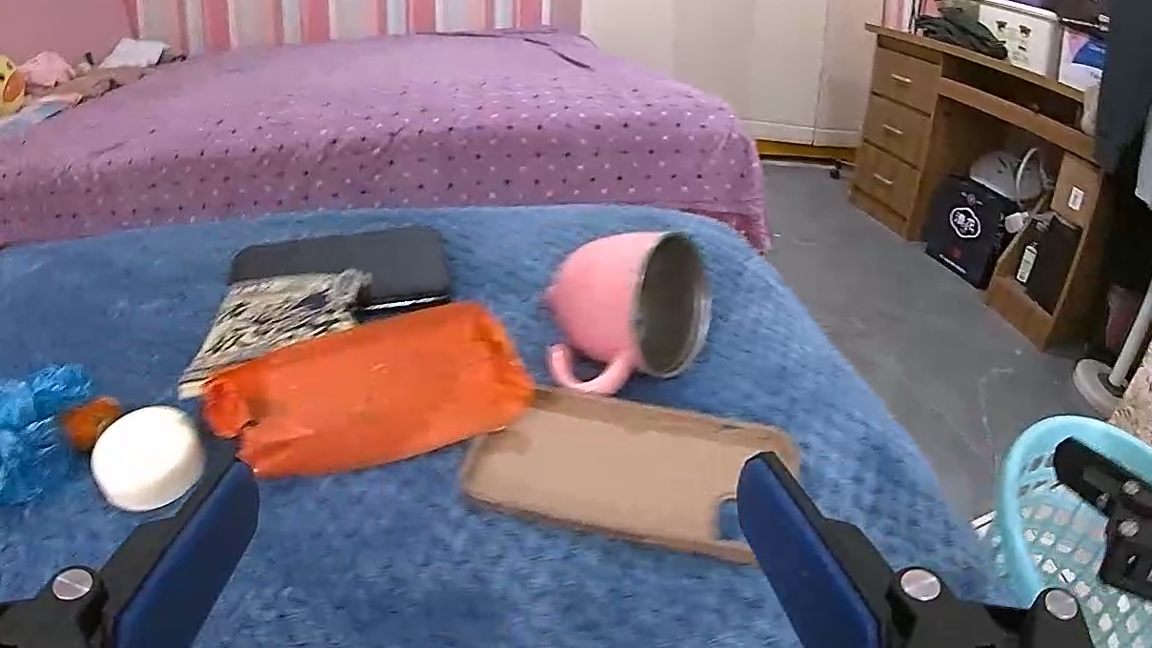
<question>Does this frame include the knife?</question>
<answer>no</answer>
<question>Where in the image do you see the blue plastic wad, and how far from the camera (in mm)?</question>
<answer>(x=14, y=421), 214mm</answer>
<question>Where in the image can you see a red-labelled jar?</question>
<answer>The camera can't see the red-labelled jar from here.</answer>
<question>At which pixel can you see the white puck, and how far away, in mm?</question>
<answer>(x=150, y=459), 236mm</answer>
<question>If I'm looking through this camera, how far away is the tipped pink mug, in mm?</question>
<answer>Estimated at 280mm.</answer>
